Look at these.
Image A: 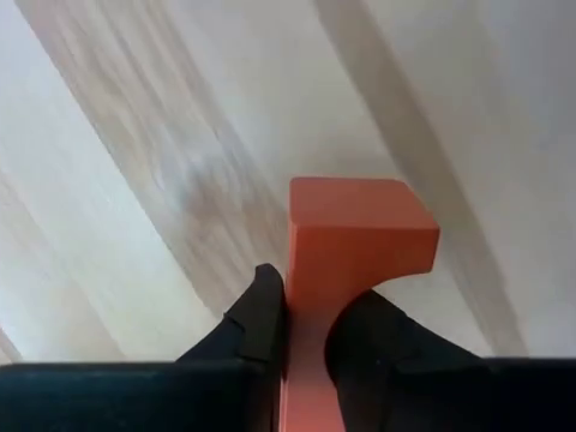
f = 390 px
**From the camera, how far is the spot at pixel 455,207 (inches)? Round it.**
6 inches

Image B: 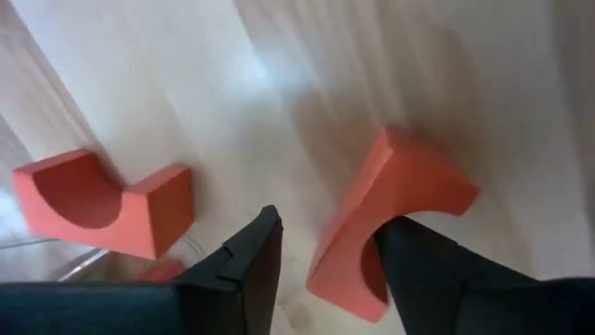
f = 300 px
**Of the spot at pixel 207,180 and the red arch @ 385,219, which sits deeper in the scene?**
The spot at pixel 207,180

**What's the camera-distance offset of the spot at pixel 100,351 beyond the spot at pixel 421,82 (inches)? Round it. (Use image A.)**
1 inch

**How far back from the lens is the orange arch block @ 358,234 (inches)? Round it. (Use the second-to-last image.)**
3 inches

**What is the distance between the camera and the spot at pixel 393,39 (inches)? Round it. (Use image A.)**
5 inches

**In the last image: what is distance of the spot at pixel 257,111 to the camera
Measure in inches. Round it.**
5 inches

